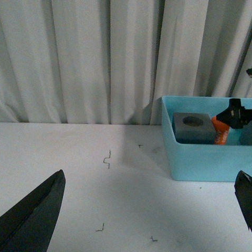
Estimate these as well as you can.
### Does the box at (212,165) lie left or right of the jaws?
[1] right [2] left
[1]

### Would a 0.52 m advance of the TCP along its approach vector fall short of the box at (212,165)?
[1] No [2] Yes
[1]

